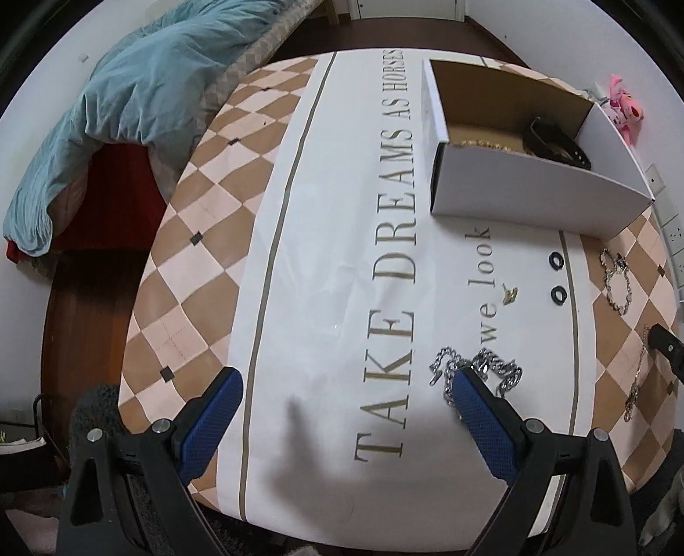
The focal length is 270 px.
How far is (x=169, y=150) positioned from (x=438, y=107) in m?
0.352

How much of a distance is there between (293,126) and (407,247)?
7.09 inches

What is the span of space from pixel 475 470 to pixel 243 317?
186 millimetres

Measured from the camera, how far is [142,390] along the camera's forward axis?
6.77 inches

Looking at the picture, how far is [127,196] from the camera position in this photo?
0.383 metres

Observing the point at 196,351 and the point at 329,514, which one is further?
the point at 196,351

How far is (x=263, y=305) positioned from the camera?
0.591 ft

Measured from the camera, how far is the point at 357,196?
199 mm

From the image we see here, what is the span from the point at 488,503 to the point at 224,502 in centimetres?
18.4

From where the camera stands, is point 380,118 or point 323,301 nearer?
point 323,301

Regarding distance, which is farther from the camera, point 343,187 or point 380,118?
point 380,118

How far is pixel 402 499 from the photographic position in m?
0.120

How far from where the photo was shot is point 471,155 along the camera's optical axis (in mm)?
121

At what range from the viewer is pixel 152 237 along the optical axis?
49.5 centimetres

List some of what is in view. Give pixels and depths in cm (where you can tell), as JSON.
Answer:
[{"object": "blue blanket", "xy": [124, 99]}, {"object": "white cardboard box", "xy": [537, 196], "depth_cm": 13.5}, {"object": "gold chain", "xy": [484, 144]}, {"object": "dark band", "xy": [557, 141]}, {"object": "checked cloth", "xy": [195, 266], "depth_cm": 20.3}, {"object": "heavy silver chain", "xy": [489, 367]}]

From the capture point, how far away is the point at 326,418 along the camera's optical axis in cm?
14.7

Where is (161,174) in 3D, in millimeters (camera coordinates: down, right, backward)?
(-170, -287, -336)

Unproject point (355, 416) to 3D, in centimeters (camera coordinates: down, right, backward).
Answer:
(8.2, 0.8, -14.5)
